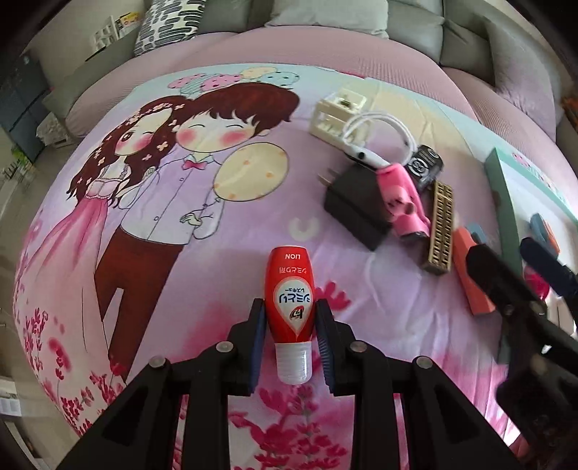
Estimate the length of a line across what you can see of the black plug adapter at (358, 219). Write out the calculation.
True size: about 5.5 cm
Edges: (343, 171), (367, 247)
Size in pixels = sqrt((367 - 343)^2 + (247 - 171)^2) = 80 px
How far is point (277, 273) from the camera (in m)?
0.114
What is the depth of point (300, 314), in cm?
10.6
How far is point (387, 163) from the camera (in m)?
0.146
